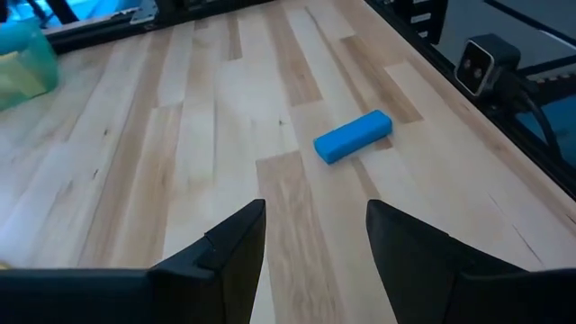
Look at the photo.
Distance of the spot at pixel (511, 151) from the lens?
[A] 17.8 inches
[B] 9.8 inches

[B]

How far is the spot at pixel (252, 112) from me, looking through this camera?
[A] 6.7 inches
[B] 13.8 inches

[B]

Is the spot at pixel (100, 234) at less than 20 inches from the camera?
[A] No
[B] Yes

[B]

